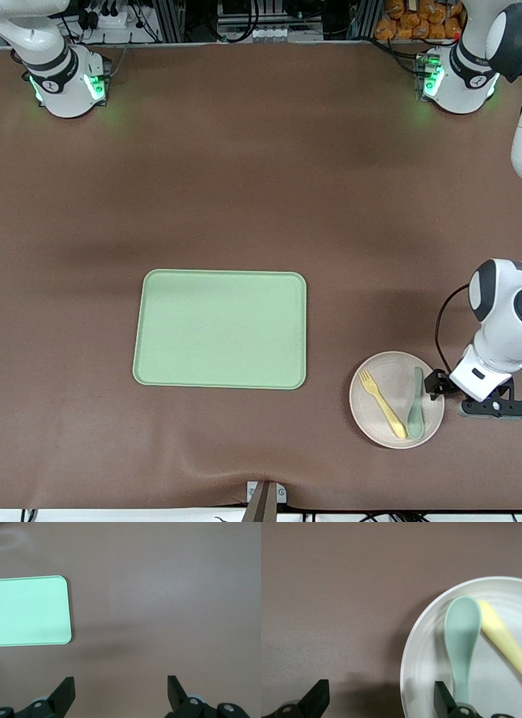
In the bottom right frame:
Say whether the surface at x=357, y=635 is located less than 300 mm from the camera that shot this.
Yes.
What's the distance from my viewpoint to the spoon at x=463, y=631 (mm)? Digits only.
176
I'd like the distance from the camera to the surface at x=450, y=697. Measure in mm. Digits only.
121
What distance separates the surface at x=303, y=691 from the camera (mm)? Digits only.
180
I want to know how far the surface at x=444, y=526 is from the camera. Measure in mm. Digits only.
218
Report the point-to-point distance between the surface at x=444, y=526 and the surface at x=303, y=691. Measure in mm. Digits only.
247
Calculate the distance from the surface at x=314, y=607 to the surface at x=495, y=687. Measure in mm. Digits only.
211
Say how far the surface at x=450, y=697 is from the spoon at x=463, y=631. Measure in mm. Digits only.
76
